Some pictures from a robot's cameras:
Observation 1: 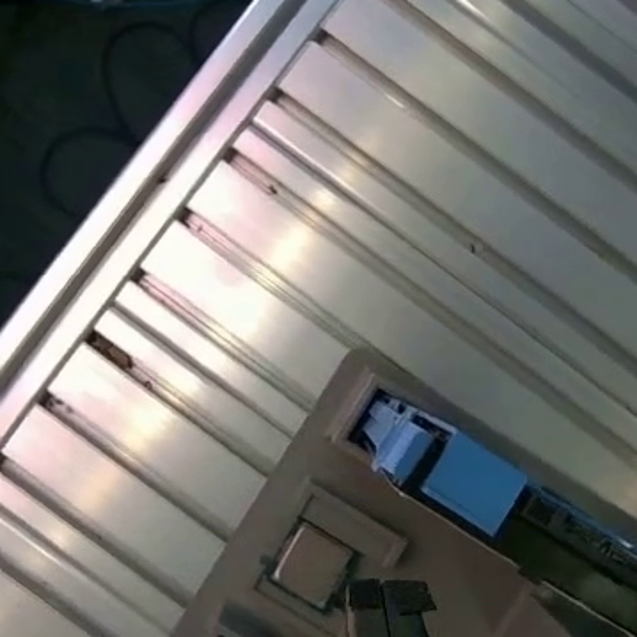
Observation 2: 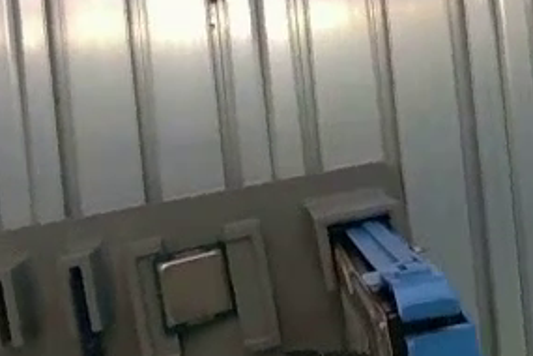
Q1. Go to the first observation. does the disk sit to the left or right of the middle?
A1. Right.

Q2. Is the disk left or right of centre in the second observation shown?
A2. Right.

